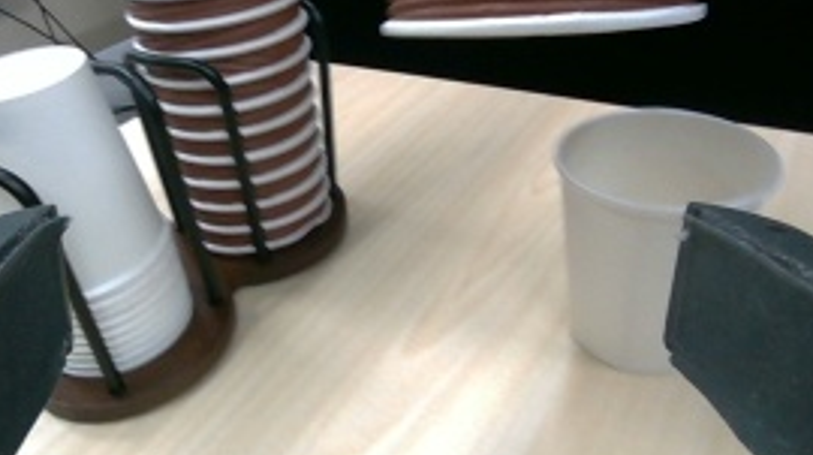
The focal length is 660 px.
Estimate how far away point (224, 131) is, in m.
0.32
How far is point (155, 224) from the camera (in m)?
0.29
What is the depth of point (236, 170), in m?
0.32
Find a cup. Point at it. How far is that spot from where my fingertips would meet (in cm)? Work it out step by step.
Where the fingertips would meet: at (371, 225), depth ≈ 11.4 cm
Cup: at (645, 158), depth ≈ 27.3 cm
Forward = object depth − fingertip depth = 27.3 − 11.4 = 15.9 cm
Right of the fingertips ≈ 12.9 cm
Down from the fingertips ≈ -1.7 cm
Total distance = √(forward² + right² + down²) = √(15.9² + 12.9² + (-1.7)²) = 20.5 cm
